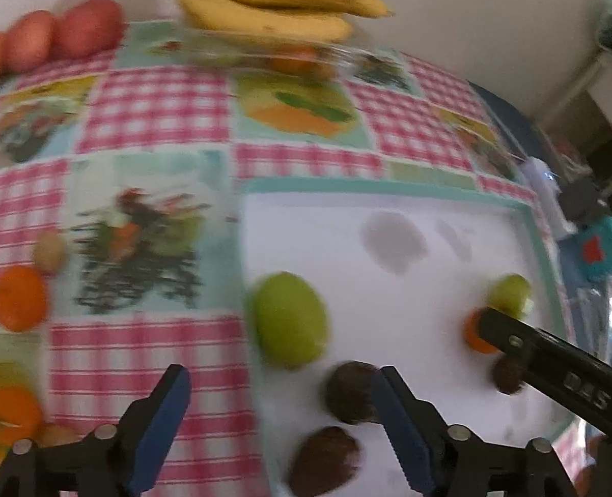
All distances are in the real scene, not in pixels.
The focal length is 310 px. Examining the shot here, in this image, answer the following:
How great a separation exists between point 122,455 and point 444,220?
0.888ft

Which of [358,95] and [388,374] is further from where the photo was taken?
[358,95]

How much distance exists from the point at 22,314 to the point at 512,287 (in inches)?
13.04

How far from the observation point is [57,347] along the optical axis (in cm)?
13.3

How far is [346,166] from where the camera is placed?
0.240m

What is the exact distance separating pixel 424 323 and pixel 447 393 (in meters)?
0.055

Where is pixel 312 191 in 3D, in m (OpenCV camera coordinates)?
(0.005, -0.038, 0.202)

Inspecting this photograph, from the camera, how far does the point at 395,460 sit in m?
0.160

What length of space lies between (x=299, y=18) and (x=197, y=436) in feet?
1.079

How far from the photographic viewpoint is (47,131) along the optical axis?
0.183 m

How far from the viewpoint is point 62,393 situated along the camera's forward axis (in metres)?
0.123

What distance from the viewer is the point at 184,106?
0.738 ft

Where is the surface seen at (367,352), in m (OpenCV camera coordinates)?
(0.039, 0.064, 0.185)

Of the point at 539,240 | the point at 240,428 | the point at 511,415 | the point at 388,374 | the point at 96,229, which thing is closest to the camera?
the point at 388,374

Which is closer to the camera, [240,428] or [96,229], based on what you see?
[240,428]

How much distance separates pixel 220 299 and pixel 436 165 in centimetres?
23.2

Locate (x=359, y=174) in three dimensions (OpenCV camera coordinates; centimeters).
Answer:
(4.3, -5.9, 24.1)

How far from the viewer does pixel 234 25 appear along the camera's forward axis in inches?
8.14

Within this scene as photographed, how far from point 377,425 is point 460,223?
0.614ft

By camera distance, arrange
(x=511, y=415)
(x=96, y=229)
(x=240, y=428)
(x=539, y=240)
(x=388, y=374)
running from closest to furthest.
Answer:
(x=388, y=374) → (x=240, y=428) → (x=96, y=229) → (x=511, y=415) → (x=539, y=240)

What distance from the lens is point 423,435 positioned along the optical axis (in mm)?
70

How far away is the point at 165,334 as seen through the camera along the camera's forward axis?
0.158 meters

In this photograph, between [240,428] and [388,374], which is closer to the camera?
[388,374]
